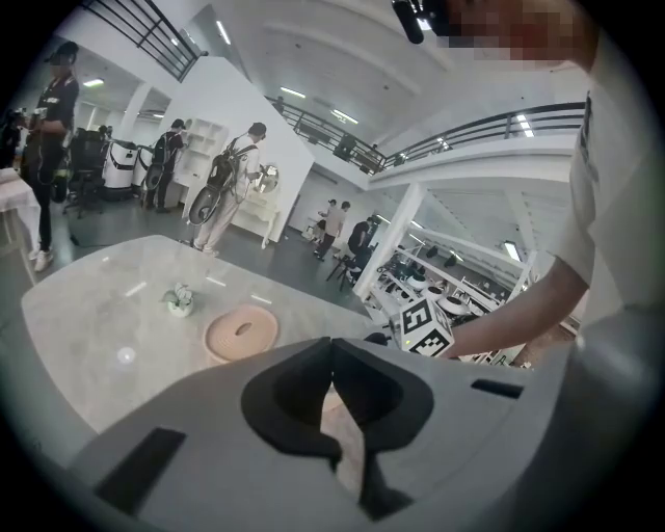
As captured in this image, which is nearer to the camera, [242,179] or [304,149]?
[242,179]

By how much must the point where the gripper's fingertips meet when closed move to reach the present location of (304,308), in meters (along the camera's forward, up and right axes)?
(0.496, -0.132, -0.115)

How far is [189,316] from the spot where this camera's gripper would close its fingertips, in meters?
0.426

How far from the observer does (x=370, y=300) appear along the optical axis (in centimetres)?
302.5

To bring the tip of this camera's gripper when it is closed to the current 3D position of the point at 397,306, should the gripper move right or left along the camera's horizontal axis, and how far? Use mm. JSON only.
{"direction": "right", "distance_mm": 1154}

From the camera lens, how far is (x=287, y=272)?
8.512ft

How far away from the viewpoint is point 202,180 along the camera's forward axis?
2314 mm

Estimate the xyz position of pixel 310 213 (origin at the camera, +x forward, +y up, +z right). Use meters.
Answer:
(5.016, 1.599, -0.709)

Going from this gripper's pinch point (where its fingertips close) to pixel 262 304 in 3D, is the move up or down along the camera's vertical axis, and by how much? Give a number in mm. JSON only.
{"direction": "down", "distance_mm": 93}

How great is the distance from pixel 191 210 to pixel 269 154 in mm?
2008

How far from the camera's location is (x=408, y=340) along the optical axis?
7.97 inches

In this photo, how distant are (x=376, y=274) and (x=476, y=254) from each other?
170.6 centimetres

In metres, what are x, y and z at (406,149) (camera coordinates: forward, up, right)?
(3.347, 2.958, 1.966)

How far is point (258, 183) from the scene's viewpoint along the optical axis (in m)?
2.733

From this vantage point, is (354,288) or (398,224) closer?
(398,224)

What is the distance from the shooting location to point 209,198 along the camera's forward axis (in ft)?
4.569

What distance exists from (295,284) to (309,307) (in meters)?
1.832

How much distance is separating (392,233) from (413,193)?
2.645 ft

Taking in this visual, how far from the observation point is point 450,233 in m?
3.790

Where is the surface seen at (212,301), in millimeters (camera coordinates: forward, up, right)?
(391, -119, -352)

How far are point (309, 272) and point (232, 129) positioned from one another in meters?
3.211

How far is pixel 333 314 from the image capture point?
66.6 centimetres

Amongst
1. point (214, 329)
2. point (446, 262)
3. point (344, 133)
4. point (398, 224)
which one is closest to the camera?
point (214, 329)

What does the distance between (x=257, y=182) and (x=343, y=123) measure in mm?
3728

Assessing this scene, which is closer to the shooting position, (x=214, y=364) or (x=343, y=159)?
(x=214, y=364)

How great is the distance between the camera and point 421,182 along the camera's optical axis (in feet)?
7.767

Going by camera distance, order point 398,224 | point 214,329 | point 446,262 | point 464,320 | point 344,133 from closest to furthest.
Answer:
1. point 214,329
2. point 464,320
3. point 446,262
4. point 398,224
5. point 344,133
